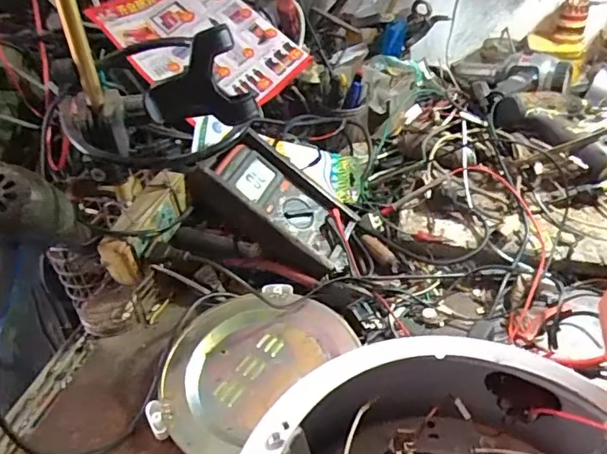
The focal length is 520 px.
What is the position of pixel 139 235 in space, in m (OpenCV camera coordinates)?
(-0.168, 0.008, 0.528)

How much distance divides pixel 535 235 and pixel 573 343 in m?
0.16

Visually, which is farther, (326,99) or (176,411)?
(326,99)

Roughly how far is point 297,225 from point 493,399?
0.34m

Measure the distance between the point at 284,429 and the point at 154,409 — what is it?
10.60 inches

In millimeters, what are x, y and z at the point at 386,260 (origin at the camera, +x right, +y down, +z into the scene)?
(109, 44, 677)

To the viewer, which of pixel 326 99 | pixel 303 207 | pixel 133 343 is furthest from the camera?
pixel 326 99

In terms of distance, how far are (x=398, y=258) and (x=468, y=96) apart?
373mm

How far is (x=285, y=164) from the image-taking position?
27.27 inches

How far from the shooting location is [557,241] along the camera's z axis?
2.167 ft

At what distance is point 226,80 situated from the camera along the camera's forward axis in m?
0.79

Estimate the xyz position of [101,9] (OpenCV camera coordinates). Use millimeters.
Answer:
(-318, -343, 816)

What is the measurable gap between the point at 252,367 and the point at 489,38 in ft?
2.80

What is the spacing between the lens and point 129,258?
20.59 inches

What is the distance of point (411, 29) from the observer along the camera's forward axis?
39.25 inches

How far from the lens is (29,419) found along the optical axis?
1.735ft

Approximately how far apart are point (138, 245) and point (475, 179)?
0.51m

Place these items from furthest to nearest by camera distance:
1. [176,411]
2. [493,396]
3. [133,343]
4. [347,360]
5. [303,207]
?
[303,207]
[133,343]
[176,411]
[493,396]
[347,360]

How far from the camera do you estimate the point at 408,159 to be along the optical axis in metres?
0.81

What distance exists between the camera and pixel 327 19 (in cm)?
101.4

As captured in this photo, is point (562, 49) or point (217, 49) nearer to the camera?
point (217, 49)

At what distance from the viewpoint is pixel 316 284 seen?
2.030 feet

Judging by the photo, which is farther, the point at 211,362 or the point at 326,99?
the point at 326,99
